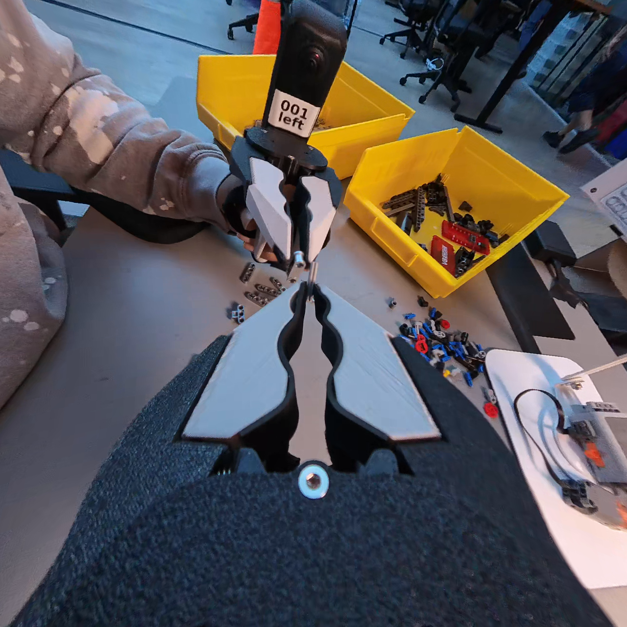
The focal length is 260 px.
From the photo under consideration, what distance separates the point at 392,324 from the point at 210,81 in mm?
448

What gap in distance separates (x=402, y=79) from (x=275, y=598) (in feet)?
12.89

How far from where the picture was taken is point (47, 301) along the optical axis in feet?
0.77

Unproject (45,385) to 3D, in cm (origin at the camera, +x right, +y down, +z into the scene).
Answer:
(-22.4, 6.0, 22.0)

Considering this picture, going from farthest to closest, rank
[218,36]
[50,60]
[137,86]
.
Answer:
[218,36], [137,86], [50,60]

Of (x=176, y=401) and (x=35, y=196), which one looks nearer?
(x=176, y=401)

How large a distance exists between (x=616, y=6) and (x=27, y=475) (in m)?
6.35

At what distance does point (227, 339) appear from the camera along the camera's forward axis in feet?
0.31

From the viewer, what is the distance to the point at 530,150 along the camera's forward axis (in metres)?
2.85

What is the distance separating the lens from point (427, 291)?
379 millimetres

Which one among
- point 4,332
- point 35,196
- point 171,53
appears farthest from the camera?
point 171,53

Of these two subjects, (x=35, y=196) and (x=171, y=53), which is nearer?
(x=35, y=196)

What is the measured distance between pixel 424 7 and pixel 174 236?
4.72 m

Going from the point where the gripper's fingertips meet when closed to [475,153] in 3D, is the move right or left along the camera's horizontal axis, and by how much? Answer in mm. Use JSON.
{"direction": "right", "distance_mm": 295}

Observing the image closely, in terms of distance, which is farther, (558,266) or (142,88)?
(142,88)

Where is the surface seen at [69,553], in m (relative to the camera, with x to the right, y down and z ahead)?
(-0.042, 0.042, 0.045)

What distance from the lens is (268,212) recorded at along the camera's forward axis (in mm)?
168

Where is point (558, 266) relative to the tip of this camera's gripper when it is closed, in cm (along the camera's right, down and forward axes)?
(44.3, -7.0, 32.2)

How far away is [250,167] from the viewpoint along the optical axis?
19.0 cm

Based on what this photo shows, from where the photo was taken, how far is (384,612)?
3.8cm

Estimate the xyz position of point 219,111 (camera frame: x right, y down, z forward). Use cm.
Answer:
(-15.5, -33.2, 43.2)

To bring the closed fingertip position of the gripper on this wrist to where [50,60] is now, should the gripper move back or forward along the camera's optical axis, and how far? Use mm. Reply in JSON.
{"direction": "forward", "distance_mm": 88}

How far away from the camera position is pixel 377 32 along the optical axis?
3569 mm

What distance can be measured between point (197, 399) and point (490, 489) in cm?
7.3

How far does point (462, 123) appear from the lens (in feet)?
8.92

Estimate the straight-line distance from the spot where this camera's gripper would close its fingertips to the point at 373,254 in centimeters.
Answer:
27.1

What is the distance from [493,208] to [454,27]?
10.329 ft
